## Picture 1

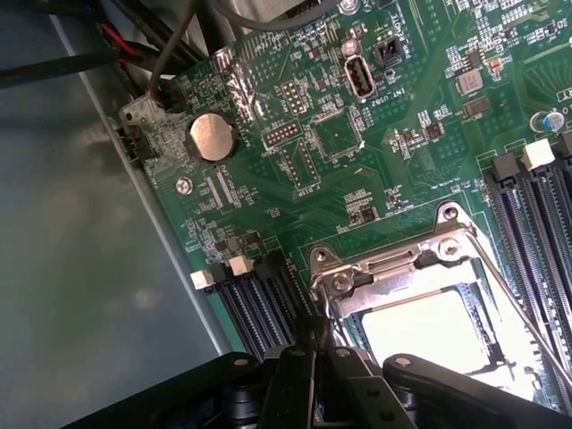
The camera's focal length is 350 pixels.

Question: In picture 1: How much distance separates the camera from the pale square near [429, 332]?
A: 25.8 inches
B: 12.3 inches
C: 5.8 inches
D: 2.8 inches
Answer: C

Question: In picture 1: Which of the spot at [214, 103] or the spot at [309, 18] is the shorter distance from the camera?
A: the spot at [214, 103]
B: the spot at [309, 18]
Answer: B

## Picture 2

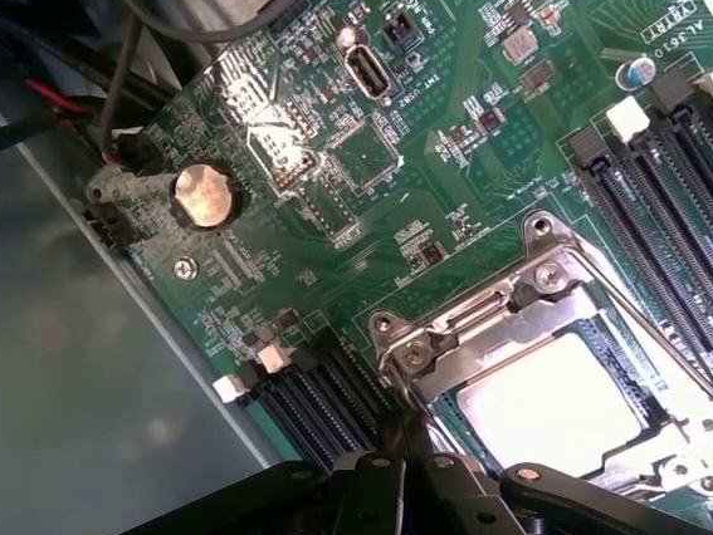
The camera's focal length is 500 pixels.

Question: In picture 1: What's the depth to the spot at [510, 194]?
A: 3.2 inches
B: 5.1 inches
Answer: B

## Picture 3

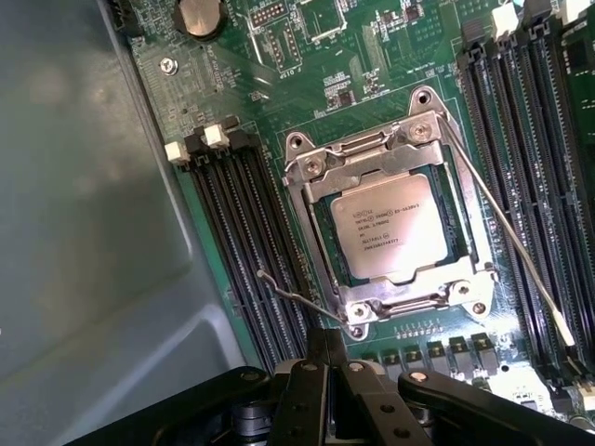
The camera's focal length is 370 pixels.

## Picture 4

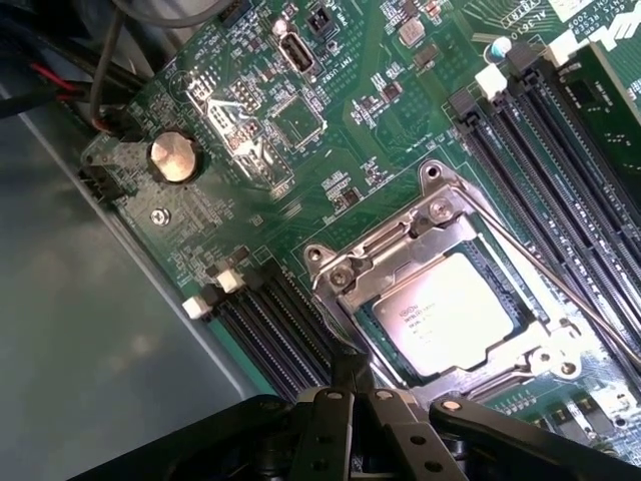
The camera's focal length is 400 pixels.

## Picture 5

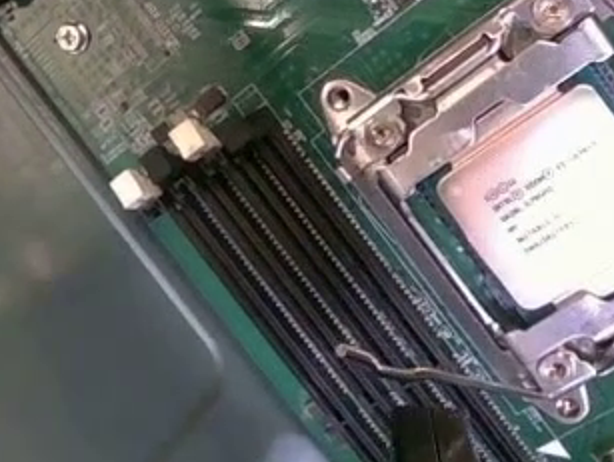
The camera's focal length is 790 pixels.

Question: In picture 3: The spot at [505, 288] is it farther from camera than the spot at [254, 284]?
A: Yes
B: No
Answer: B

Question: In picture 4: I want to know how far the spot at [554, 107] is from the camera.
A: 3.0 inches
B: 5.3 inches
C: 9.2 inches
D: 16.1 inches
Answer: B

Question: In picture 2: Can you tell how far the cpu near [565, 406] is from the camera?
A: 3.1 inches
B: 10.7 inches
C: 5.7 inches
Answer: C

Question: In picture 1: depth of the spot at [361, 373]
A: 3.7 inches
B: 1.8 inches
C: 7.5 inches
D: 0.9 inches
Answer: A

